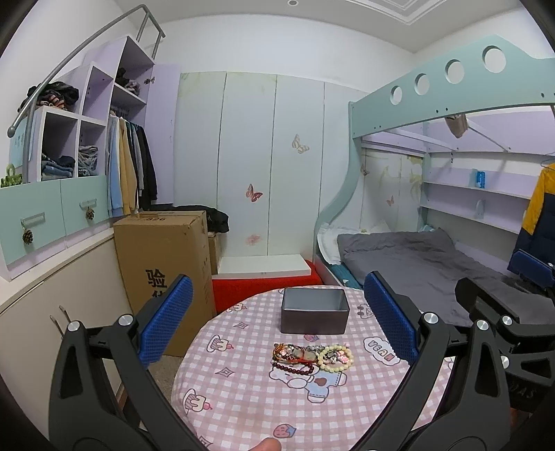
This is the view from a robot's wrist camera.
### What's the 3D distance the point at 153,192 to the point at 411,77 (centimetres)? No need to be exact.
Approximately 173 cm.

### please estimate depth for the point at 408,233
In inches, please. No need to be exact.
Approximately 60 in.

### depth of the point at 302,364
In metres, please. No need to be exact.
Approximately 0.32 m.

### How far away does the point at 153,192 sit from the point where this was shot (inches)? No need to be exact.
Approximately 51 in.

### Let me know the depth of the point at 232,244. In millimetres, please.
Approximately 1629 mm.

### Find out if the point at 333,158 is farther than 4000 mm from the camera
No.

